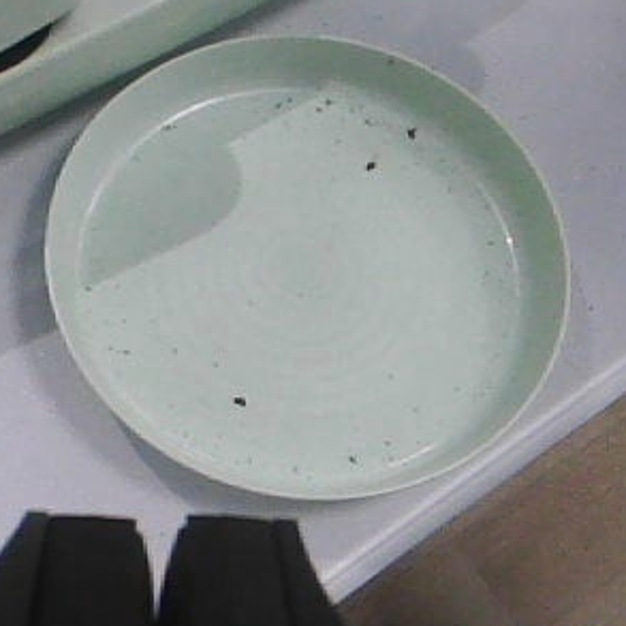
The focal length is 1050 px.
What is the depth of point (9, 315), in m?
0.379
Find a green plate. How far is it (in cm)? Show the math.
Pixel: (310, 261)
Opposite edges: (48, 269), (567, 269)
Span in the image = 567 - 48 = 519 px
Actual span ≈ 18.4 cm
Depth = focal length × actual span / span in the image = 1050 × 18.4 / 519 = 37.2 cm
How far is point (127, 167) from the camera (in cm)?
39.8
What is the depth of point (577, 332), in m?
0.383
